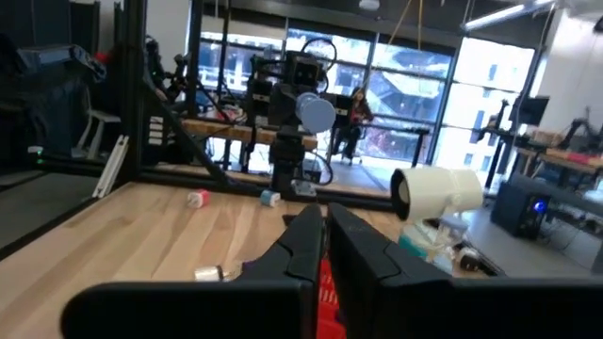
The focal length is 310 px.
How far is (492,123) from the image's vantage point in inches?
144.83

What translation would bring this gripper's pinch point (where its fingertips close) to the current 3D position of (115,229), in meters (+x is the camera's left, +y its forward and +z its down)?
(0.313, 0.392, 0.084)

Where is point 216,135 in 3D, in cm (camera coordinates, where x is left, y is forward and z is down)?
(45.8, 168.8, -17.4)

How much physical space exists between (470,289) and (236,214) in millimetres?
622

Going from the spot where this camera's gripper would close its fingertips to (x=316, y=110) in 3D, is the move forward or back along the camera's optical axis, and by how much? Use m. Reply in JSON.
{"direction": "forward", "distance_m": 0.277}

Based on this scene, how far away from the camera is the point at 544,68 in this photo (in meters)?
3.99

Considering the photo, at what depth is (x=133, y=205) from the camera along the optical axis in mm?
598

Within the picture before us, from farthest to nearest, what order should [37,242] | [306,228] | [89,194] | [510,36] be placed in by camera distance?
[510,36] → [89,194] → [37,242] → [306,228]

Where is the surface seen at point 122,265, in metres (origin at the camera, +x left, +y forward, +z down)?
(0.242, 0.415, 0.134)

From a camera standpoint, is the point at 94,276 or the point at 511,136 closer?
the point at 94,276

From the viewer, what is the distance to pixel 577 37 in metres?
3.85

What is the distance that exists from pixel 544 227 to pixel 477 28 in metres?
2.70

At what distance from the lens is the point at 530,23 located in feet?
13.65

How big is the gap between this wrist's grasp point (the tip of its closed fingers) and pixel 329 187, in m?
0.73

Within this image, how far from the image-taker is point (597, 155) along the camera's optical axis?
273.2 cm

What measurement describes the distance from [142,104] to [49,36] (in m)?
2.96

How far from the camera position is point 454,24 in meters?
4.21

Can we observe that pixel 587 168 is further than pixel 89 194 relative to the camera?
Yes

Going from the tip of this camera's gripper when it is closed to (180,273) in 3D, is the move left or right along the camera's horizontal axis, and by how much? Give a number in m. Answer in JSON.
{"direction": "left", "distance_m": 0.173}

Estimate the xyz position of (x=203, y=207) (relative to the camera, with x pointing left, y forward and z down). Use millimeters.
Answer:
(201, 639, 85)

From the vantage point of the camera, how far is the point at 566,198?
109.71 inches

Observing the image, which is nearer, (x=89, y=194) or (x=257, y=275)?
(x=257, y=275)

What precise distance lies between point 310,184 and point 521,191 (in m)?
2.98

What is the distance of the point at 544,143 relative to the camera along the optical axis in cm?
326.9

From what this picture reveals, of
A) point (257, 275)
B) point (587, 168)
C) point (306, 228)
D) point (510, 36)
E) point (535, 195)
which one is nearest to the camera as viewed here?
point (257, 275)

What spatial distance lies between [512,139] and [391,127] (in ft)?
4.84

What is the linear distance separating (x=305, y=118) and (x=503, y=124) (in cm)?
405.9
